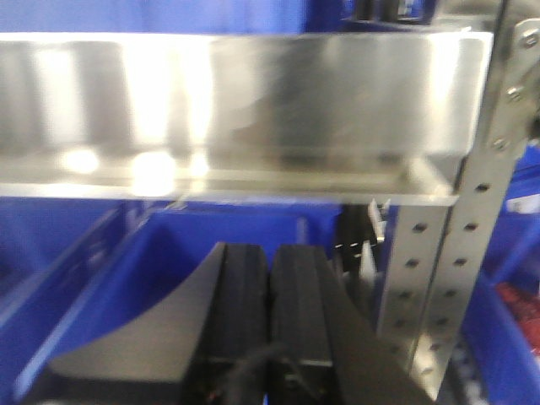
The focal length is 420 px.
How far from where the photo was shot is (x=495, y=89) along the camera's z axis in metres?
0.301

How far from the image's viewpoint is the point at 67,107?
0.897 ft

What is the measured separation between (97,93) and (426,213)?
31.7cm

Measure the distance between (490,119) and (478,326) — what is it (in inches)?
23.28

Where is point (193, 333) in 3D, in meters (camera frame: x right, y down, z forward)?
(-0.011, 0.025, 0.069)

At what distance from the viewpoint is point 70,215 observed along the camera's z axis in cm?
92.3

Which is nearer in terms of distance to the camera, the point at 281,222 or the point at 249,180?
the point at 249,180

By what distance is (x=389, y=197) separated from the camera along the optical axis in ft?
0.950

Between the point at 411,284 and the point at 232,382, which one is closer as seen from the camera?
the point at 232,382

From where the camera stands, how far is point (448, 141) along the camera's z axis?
27.8 cm

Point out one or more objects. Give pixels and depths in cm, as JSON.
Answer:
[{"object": "rail", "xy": [244, 100], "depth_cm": 26.2}]

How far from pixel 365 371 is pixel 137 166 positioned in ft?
0.822

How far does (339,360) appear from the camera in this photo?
6.8 centimetres

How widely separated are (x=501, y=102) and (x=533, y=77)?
0.083 feet

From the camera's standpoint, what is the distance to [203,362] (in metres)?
0.068

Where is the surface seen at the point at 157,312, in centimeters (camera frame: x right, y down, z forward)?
(-1.9, 2.4, 7.8)

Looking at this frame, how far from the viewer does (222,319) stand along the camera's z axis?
0.082m
